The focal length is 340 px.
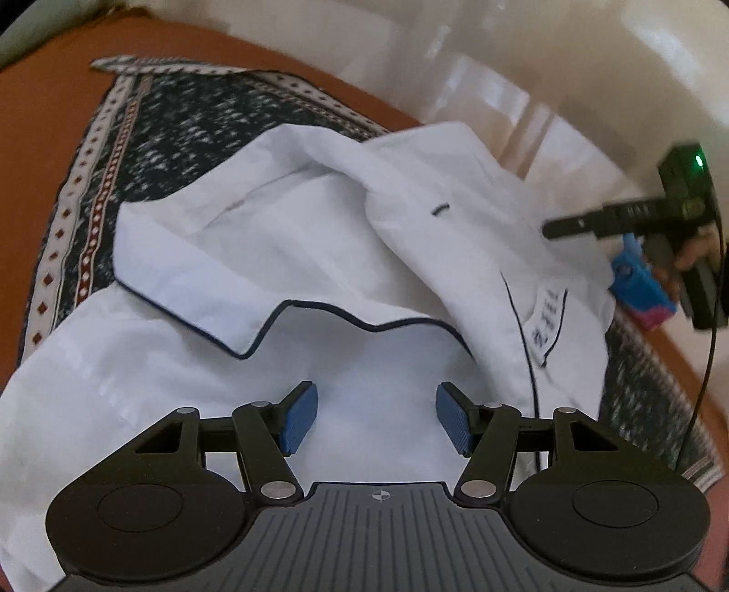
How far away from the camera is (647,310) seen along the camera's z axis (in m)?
0.344

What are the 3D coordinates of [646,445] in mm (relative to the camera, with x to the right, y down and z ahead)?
(310, 155, 276)

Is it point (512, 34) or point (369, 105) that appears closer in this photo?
point (512, 34)

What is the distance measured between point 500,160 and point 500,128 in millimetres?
46

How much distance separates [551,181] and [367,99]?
0.272 meters

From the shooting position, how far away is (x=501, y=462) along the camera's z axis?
71 millimetres

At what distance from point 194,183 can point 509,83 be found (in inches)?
13.93

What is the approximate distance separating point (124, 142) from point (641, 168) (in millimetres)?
570

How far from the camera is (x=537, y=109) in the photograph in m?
0.322

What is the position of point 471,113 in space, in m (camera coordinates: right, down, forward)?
(0.120, -0.247, 0.366)

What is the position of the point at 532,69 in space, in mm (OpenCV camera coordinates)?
(180, -274, 288)

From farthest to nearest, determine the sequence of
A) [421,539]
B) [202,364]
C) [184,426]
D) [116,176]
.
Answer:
[116,176] → [202,364] → [184,426] → [421,539]

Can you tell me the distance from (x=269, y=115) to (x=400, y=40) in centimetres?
19.4

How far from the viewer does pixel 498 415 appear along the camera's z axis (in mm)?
95

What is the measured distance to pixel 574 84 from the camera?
0.900 ft

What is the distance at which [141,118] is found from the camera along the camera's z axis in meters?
0.250

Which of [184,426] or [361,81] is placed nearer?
[184,426]

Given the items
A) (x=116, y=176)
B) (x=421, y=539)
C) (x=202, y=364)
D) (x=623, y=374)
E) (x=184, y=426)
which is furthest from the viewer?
(x=623, y=374)

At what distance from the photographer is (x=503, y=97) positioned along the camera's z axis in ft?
1.088

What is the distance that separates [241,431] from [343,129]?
34.4 cm

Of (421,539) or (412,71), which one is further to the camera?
(412,71)

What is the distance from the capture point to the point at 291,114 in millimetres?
323

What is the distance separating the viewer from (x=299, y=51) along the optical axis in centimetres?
38.9
